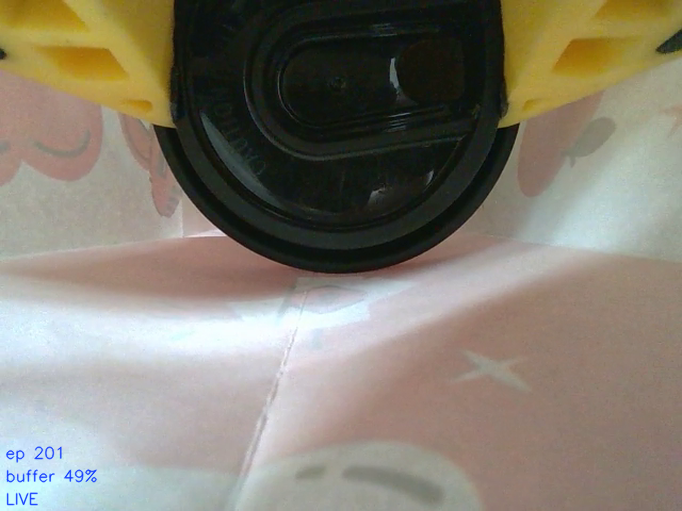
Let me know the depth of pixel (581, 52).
63mm
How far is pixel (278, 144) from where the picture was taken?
84mm
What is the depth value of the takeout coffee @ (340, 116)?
84mm
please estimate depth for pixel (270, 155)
86mm
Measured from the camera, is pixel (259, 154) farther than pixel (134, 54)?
yes
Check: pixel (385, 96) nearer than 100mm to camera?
yes
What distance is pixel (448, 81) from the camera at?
83mm
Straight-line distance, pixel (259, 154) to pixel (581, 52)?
59mm
